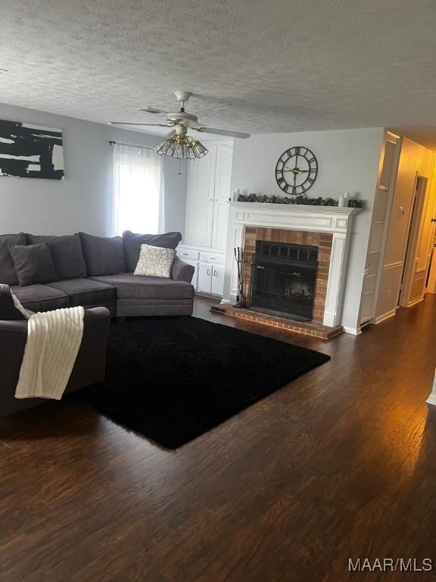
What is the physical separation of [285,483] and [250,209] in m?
4.17

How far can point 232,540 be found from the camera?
195 cm

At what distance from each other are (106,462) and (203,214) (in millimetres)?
5170

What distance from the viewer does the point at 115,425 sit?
113 inches

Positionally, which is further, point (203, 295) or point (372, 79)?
point (203, 295)

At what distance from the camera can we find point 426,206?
22.0 feet

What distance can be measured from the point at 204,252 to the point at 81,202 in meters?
2.05

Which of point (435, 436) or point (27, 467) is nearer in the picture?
point (27, 467)

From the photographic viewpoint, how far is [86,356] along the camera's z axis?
3025 mm

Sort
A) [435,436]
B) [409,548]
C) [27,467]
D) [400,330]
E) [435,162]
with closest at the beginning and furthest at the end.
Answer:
[409,548], [27,467], [435,436], [400,330], [435,162]

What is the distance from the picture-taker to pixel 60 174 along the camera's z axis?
5645 millimetres

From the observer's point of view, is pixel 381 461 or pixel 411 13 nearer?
pixel 411 13

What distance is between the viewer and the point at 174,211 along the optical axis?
7.18m

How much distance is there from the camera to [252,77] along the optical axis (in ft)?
10.5

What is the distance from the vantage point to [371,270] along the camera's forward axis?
216 inches

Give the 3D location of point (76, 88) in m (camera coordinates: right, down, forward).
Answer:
(-1.32, -1.88, 4.01)

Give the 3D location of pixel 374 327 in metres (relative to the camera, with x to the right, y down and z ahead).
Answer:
(2.06, 0.48, 5.67)

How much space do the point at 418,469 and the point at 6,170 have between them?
516 centimetres

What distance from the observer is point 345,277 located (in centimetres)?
535

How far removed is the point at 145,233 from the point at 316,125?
124 inches

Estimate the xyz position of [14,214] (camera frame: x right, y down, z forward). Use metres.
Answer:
(-2.52, -0.94, 5.32)

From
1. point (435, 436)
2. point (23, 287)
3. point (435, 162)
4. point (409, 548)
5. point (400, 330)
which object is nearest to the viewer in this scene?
point (409, 548)

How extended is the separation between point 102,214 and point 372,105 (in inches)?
155
